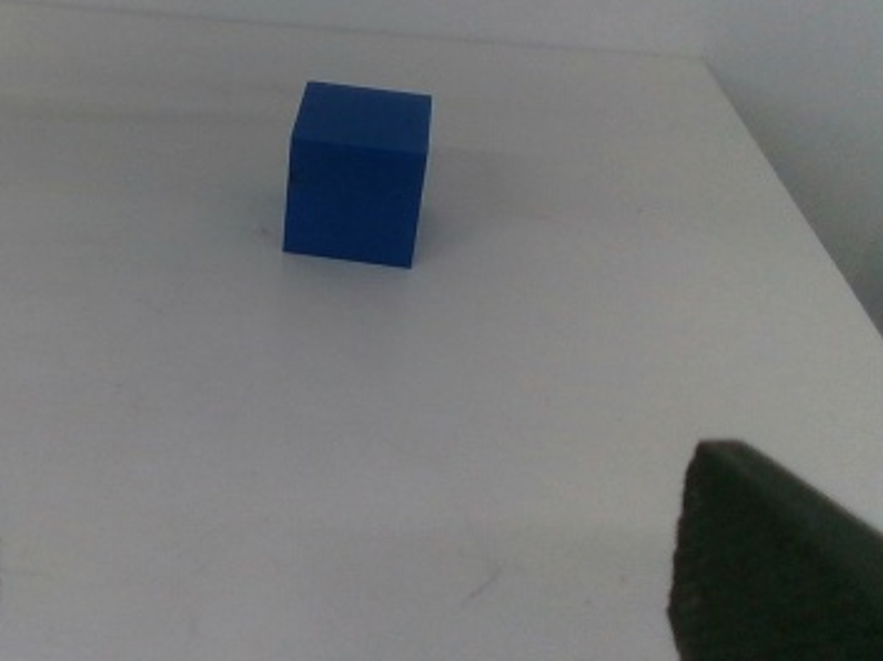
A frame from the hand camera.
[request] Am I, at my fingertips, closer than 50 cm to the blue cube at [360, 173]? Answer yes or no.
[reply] yes
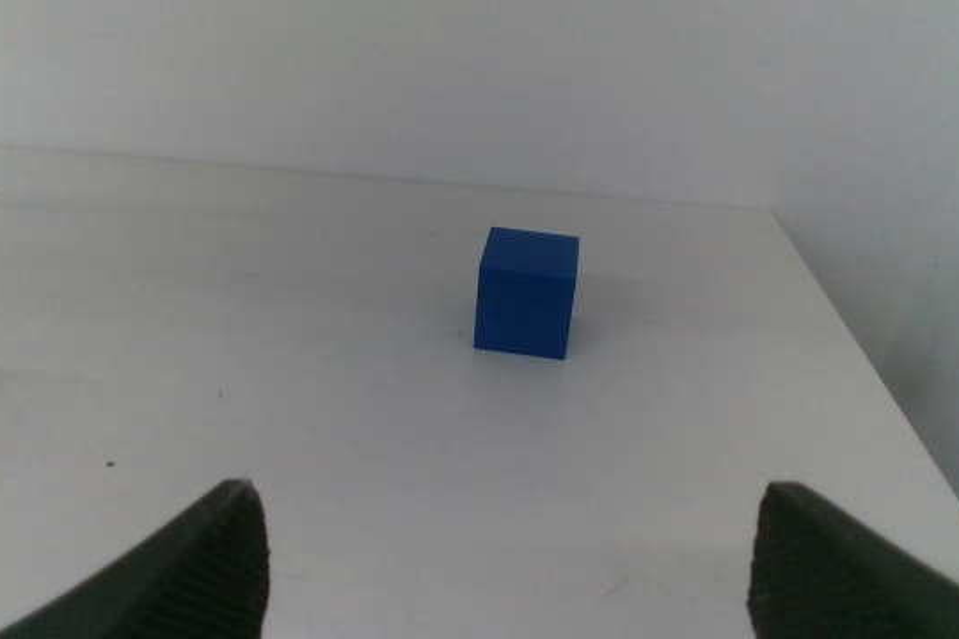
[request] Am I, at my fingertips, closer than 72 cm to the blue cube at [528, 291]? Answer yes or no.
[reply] yes
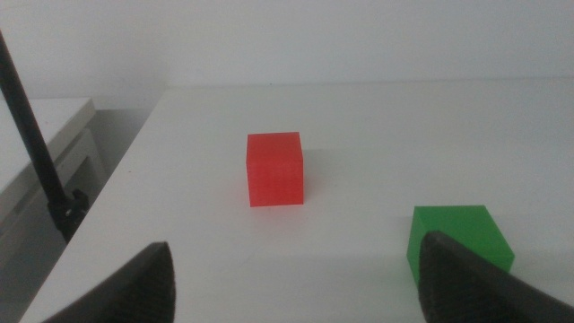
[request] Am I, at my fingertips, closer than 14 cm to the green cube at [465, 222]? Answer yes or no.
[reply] no
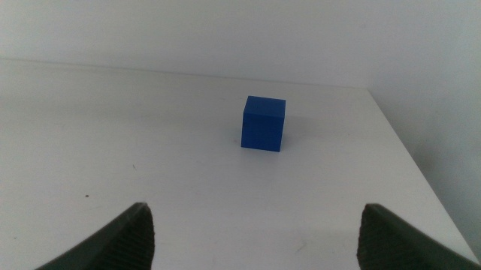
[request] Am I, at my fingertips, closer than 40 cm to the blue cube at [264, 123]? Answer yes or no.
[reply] yes
